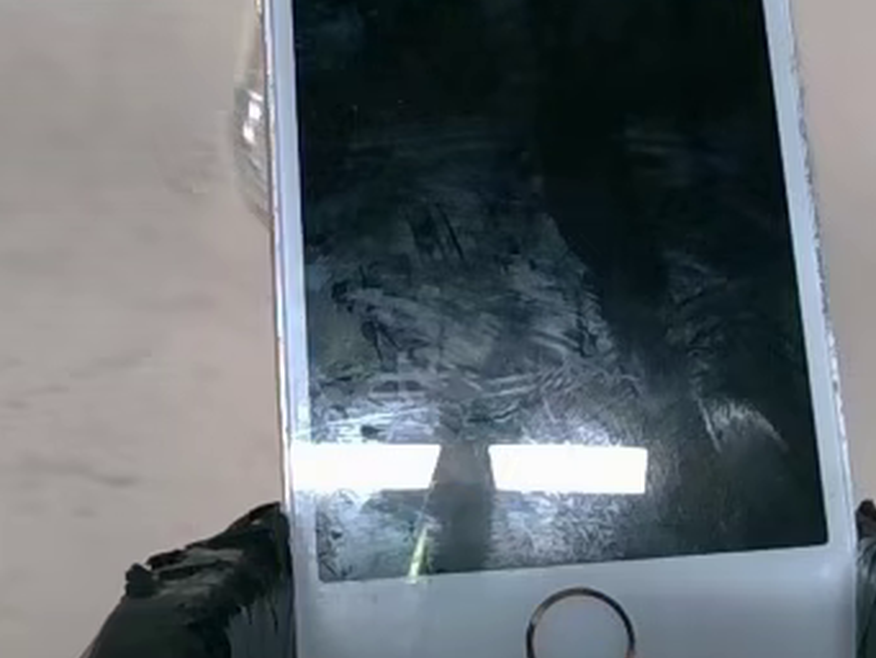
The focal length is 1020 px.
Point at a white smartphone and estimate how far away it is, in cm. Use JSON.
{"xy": [569, 487], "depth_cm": 9.1}
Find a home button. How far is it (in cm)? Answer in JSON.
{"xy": [579, 633], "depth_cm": 8.9}
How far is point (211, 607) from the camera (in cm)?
7.6
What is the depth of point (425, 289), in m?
0.094
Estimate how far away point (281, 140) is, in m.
0.097
